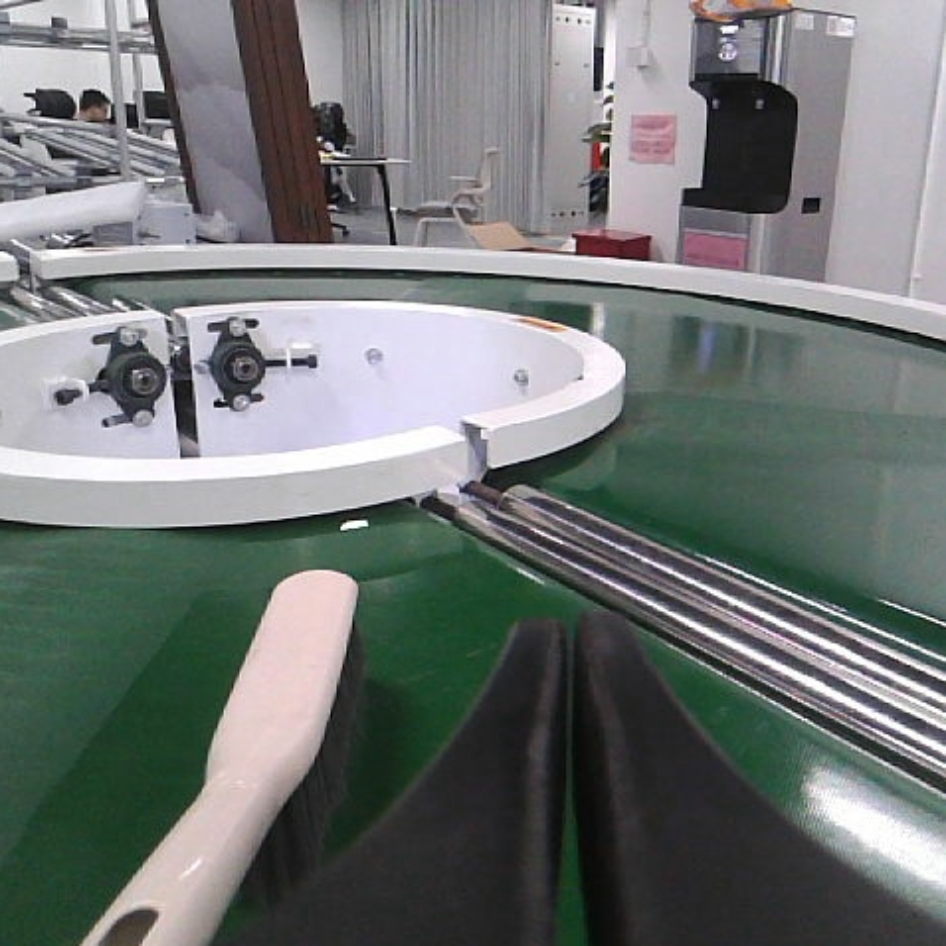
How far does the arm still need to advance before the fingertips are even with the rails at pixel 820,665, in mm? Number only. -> 311
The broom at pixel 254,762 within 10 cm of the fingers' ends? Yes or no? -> No
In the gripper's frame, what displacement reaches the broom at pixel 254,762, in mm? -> left by 94, down by 133, forward by 151
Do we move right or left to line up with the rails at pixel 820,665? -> right
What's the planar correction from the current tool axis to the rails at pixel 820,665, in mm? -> right by 131, down by 206
